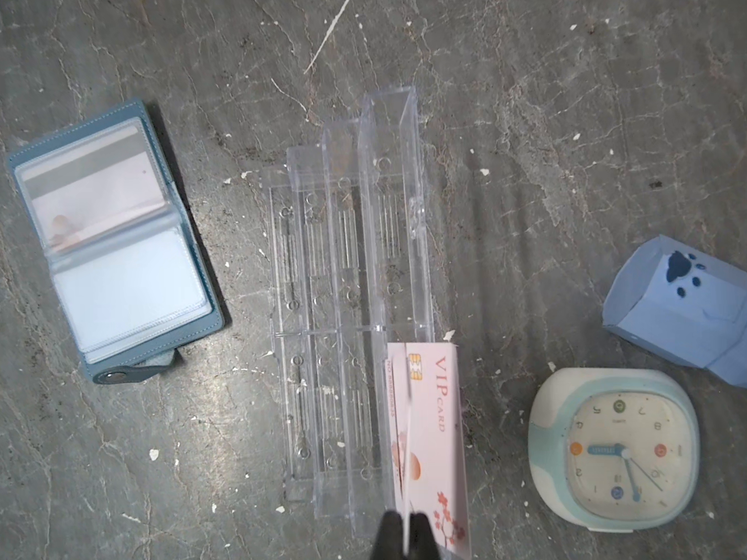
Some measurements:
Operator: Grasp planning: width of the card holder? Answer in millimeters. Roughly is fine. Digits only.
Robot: 100
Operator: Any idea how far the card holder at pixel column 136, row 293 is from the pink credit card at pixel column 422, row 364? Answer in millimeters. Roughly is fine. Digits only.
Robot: 213
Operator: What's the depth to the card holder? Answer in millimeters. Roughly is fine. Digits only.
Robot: 254
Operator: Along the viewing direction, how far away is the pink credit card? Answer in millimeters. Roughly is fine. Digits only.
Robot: 168
